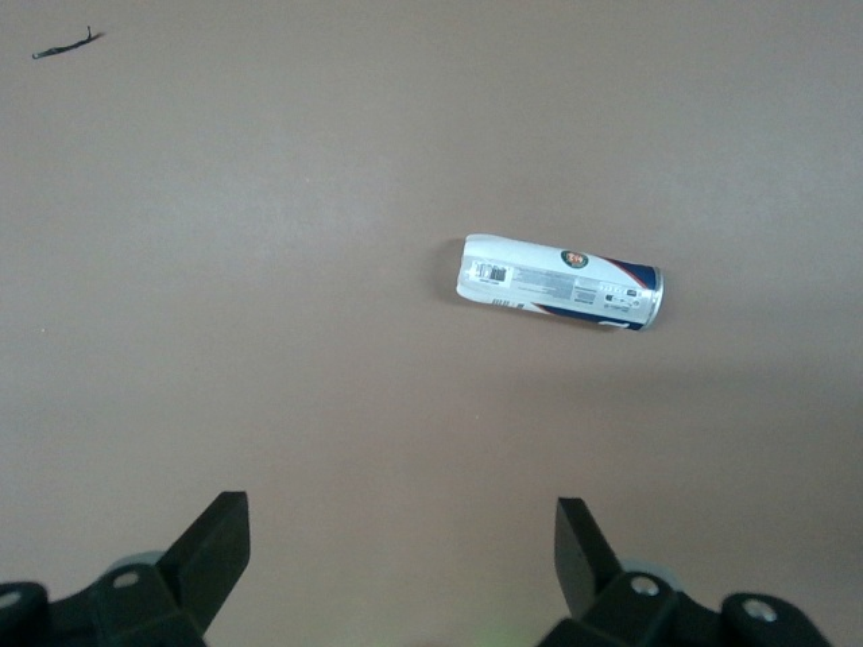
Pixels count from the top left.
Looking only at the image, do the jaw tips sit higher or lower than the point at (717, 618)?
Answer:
Higher
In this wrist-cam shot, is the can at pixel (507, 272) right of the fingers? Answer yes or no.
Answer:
Yes
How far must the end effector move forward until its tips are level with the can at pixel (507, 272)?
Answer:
Around 39.4 centimetres
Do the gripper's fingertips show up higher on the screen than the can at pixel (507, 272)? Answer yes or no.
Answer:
No
